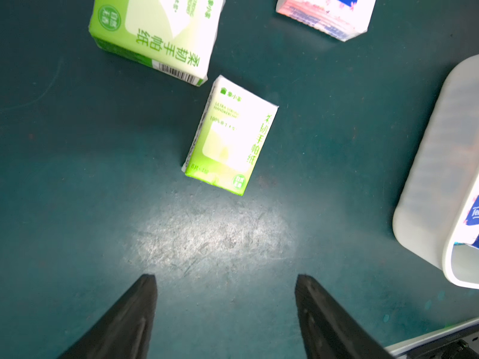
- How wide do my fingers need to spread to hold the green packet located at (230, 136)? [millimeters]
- Roughly 51 mm
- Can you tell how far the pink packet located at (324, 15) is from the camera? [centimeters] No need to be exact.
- Roughly 16 cm
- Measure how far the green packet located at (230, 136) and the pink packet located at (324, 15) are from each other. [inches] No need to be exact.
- Roughly 5 in
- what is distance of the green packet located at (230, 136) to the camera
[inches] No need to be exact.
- Roughly 6 in
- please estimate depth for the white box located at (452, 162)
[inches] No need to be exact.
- Roughly 8 in
